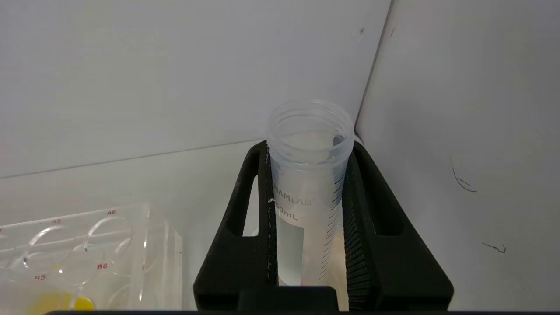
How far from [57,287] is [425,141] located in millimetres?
261

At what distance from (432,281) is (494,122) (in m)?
0.10

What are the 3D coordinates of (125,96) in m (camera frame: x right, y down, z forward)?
(-0.133, -0.055, 0.241)

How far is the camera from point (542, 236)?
127mm

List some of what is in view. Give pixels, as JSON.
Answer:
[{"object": "empty clear tube", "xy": [309, 175]}]

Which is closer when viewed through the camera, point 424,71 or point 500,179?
point 500,179

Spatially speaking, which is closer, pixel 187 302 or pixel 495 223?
pixel 495 223

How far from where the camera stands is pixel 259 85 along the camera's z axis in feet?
0.85

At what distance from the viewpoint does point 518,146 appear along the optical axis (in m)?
0.13

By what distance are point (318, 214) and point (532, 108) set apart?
0.11 m

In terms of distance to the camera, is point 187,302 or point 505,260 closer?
point 505,260

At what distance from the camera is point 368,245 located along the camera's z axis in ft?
0.33

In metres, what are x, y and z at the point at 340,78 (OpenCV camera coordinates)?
(0.055, -0.079, 0.271)

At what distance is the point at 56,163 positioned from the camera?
0.29m

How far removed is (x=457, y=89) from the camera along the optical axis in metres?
0.16

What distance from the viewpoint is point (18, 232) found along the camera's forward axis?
0.599 ft

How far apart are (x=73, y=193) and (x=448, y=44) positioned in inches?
13.48

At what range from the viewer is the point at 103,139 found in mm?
276
